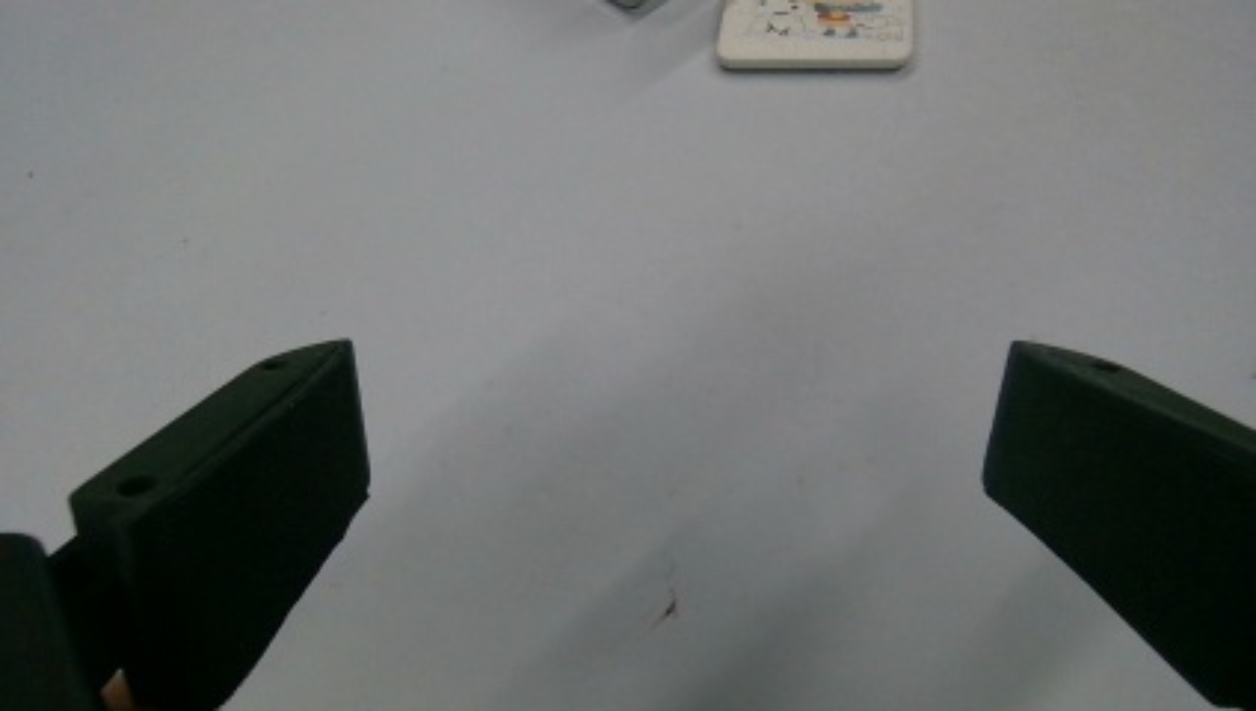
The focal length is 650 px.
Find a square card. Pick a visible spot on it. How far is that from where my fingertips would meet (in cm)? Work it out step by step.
Where the fingertips would meet: at (683, 398), depth ≈ 11.4 cm
Square card: at (777, 34), depth ≈ 19.7 cm
Ahead = object depth − fingertip depth = 19.7 − 11.4 = 8.3 cm
Right of the fingertips ≈ 3.6 cm
Down from the fingertips ≈ -10.7 cm
Distance = √(ahead² + right² + down²) = √(8.3² + 3.6² + (-10.7)²) = 14.0 cm
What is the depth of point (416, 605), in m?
0.141
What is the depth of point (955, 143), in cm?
17.5
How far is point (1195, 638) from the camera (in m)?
0.067
